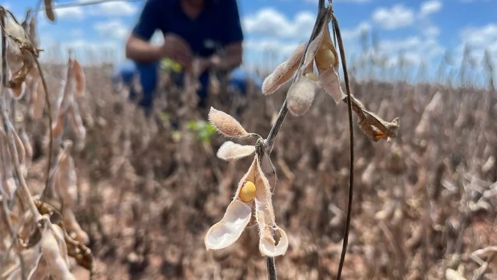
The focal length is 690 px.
- camera to the open soybean pod @ (x=232, y=217) distance pls
(Unit: m)
- approximately 0.325 metres
- Distance, the tan pod husk @ (x=267, y=219) to the open soybean pod @ (x=232, y=217) (m)?
- approximately 0.016 metres
- What's the range from the camera to the tan pod husk @ (x=267, y=219) (m)?
- approximately 0.322 metres
